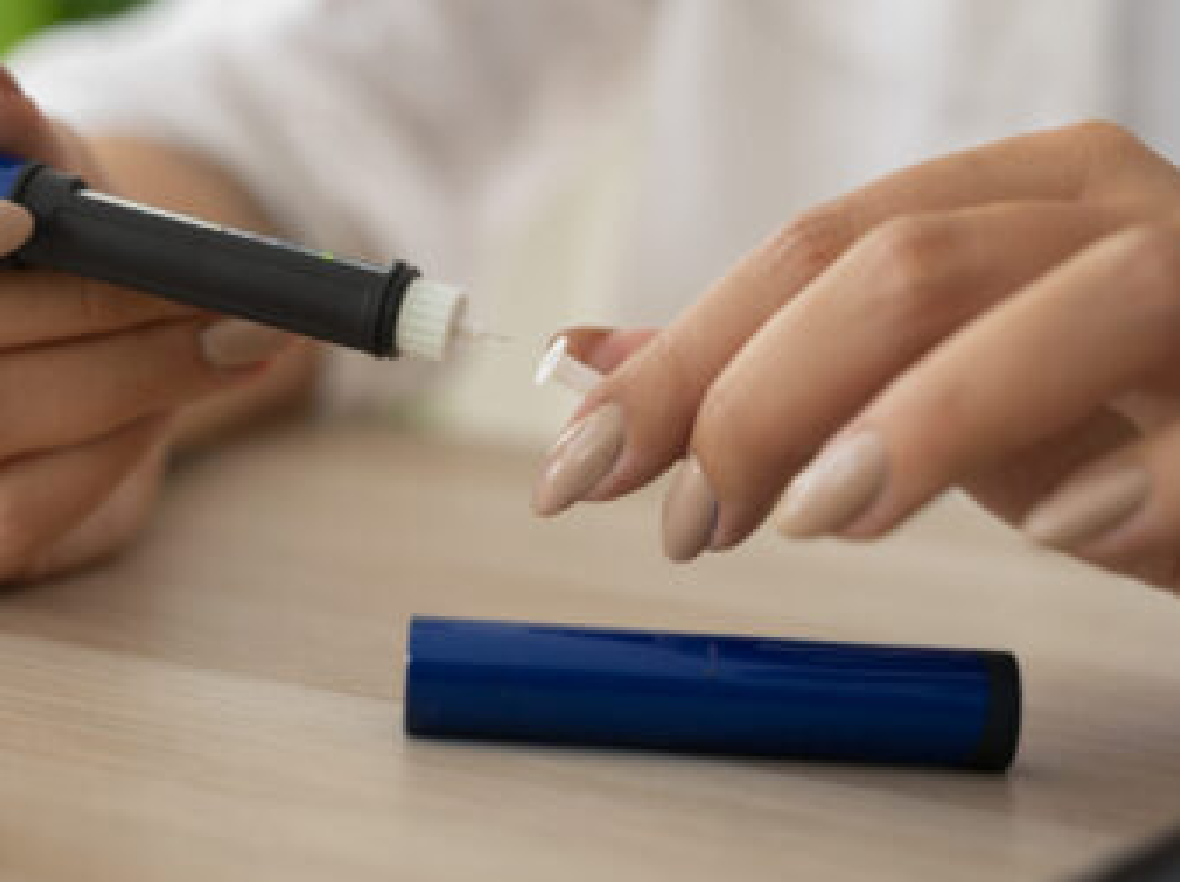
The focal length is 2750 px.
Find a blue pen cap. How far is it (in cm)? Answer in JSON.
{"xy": [709, 694], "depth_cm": 36.9}
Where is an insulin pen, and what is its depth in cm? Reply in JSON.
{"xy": [50, 194], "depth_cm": 41.1}
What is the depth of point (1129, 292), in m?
0.350
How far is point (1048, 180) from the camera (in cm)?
39.6
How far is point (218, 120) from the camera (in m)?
0.615
